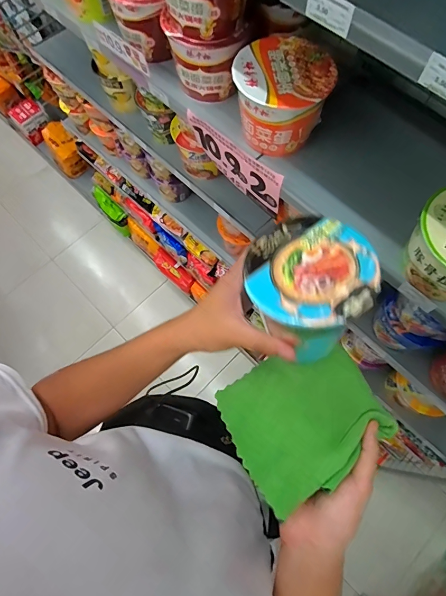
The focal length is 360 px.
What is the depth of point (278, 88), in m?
0.52
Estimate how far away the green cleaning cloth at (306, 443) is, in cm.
37.9
